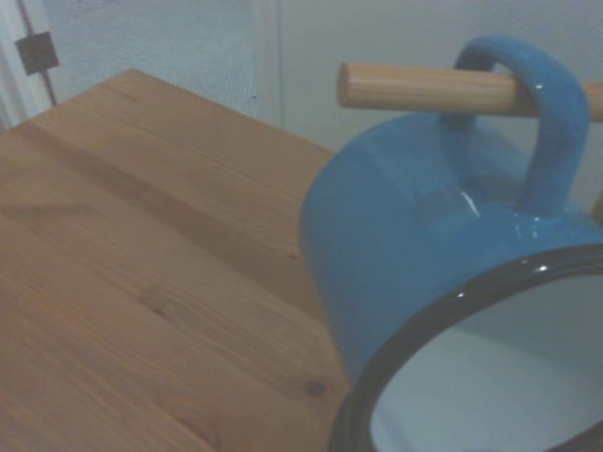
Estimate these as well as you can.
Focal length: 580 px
In camera coordinates, pixel (30, 127) has a depth of 52.5 cm.
In camera coordinates, pixel (226, 396) has a depth of 32.7 cm.
In camera coordinates, pixel (311, 412) has a depth of 32.0 cm.
In camera coordinates, pixel (334, 363) has a depth of 34.4 cm.
